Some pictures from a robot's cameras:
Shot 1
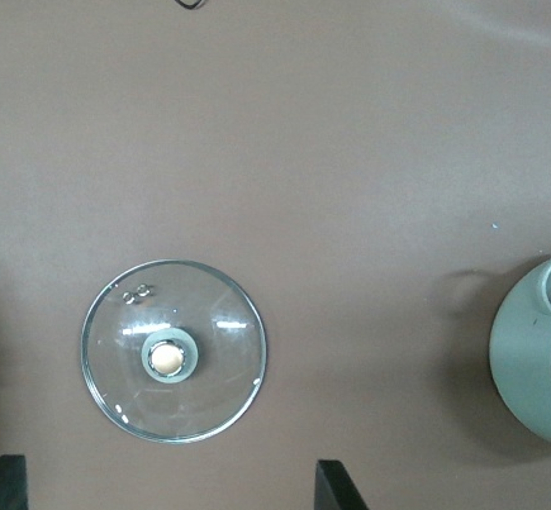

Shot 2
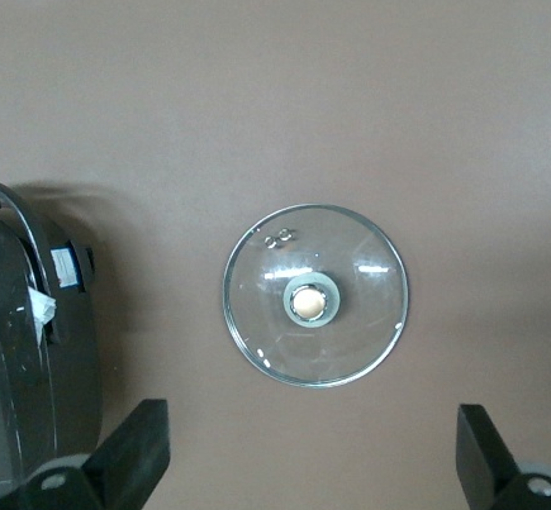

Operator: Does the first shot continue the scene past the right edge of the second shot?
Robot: yes
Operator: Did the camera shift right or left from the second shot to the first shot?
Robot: right
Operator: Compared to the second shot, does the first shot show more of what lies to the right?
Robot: yes
